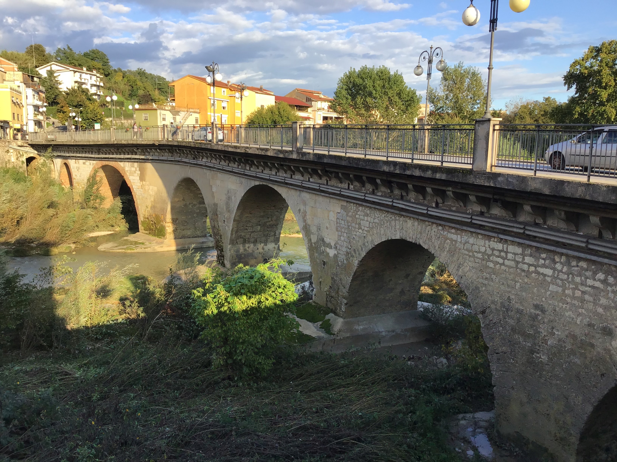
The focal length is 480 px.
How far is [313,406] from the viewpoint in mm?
7418

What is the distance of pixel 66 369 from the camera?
25.8 ft

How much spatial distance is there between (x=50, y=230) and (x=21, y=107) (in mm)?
33413

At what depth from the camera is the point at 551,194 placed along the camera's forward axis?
6156 mm

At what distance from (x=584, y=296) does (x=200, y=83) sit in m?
45.7

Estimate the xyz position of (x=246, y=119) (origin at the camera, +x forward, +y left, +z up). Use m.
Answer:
(48.00, 6.24, 11.27)

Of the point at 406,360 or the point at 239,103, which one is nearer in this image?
the point at 406,360

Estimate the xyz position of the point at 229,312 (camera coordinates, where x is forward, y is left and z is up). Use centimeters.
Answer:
(848, 140, -144)

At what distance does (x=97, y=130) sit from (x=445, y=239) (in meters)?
27.5

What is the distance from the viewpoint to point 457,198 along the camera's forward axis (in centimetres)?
788

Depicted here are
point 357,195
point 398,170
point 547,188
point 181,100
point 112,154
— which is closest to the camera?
point 547,188

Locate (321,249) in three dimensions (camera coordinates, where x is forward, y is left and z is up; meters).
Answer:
(12.23, -0.32, -0.47)

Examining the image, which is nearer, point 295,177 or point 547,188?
point 547,188

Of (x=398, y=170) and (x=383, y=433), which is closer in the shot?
(x=383, y=433)

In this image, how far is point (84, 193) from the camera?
97.2 feet

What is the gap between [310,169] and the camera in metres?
11.9

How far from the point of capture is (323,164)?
11.1 m

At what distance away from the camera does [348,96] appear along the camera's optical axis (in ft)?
140

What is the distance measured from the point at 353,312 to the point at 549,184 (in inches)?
255

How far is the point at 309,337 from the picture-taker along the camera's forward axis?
1120 cm

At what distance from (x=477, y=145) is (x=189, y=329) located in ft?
24.4

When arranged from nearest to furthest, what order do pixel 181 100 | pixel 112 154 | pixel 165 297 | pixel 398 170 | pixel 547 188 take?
pixel 547 188, pixel 398 170, pixel 165 297, pixel 112 154, pixel 181 100

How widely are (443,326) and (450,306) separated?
191cm
